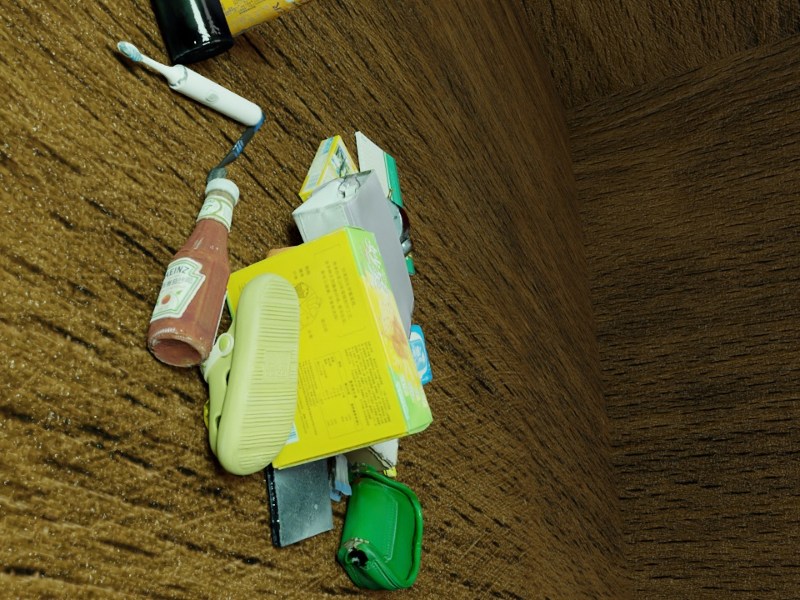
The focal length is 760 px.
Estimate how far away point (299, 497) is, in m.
0.819
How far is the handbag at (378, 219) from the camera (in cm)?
95.5
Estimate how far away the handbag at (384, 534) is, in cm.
91.2
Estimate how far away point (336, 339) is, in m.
0.741
